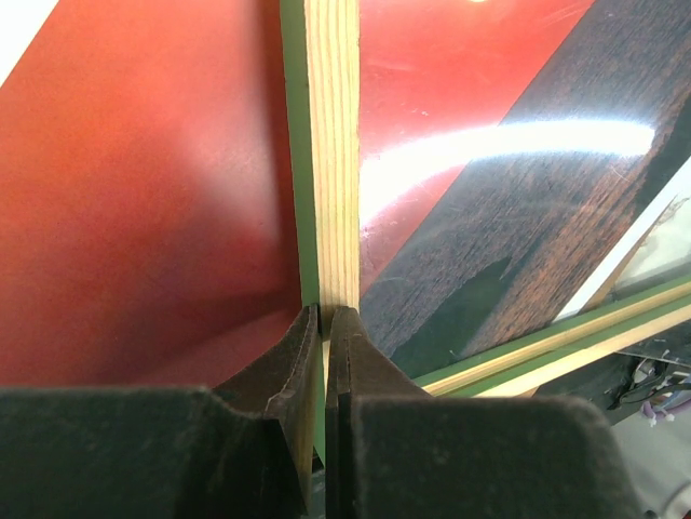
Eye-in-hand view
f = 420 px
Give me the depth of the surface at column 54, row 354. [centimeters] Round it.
~13 cm
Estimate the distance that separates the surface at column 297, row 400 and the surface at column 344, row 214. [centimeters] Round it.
~7 cm
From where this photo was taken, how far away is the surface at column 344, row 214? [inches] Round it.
~5 in
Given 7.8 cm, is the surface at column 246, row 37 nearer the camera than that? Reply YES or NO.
NO
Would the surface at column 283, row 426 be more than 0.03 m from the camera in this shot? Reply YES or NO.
YES
